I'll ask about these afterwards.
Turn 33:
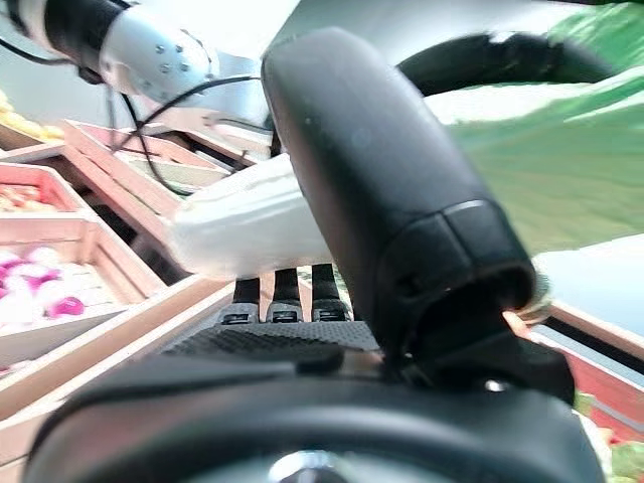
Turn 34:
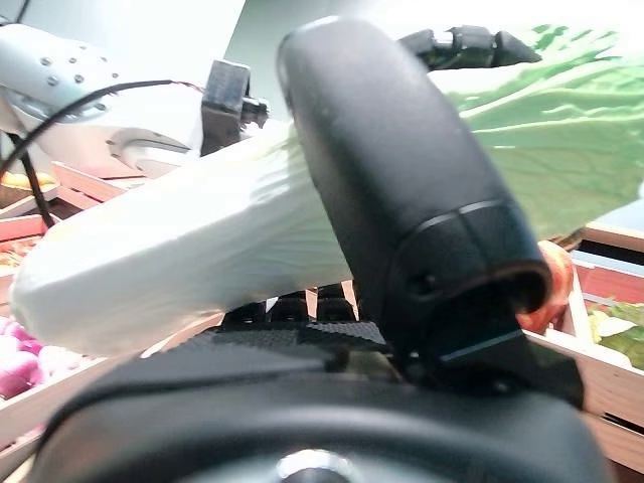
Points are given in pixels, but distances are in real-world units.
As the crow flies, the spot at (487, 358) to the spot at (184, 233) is 8 cm.
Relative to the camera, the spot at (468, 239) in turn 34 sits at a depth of 5 cm.
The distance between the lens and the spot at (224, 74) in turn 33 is 23 cm.
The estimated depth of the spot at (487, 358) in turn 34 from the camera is 5 cm.
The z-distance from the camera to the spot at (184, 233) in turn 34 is 9 cm.
